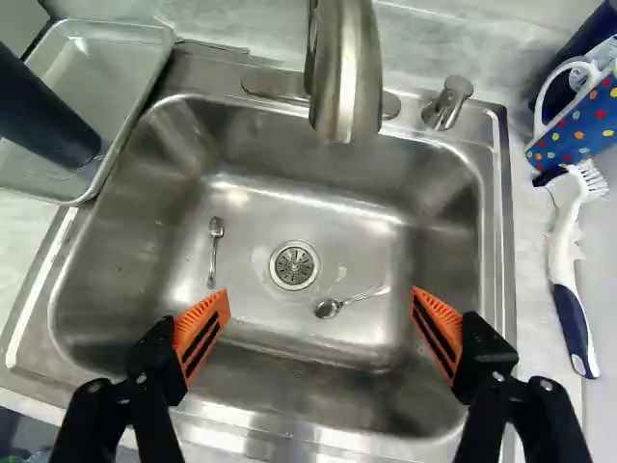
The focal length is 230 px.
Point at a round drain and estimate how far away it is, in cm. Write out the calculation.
Pixel: (293, 265)
Endpoints: (269, 266), (319, 266)
Size in the image = 319 - 269 = 50 px
Physical size ≈ 11.1 cm
Distance = focal length · physical size / size in the image = 230 · 11.1 / 50 = 51.1 cm
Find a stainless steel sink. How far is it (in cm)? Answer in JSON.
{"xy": [261, 213], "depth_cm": 53.4}
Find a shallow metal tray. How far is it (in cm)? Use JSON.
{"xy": [101, 68], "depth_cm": 38.2}
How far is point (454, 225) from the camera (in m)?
0.389
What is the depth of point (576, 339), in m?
0.276
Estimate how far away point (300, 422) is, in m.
0.256
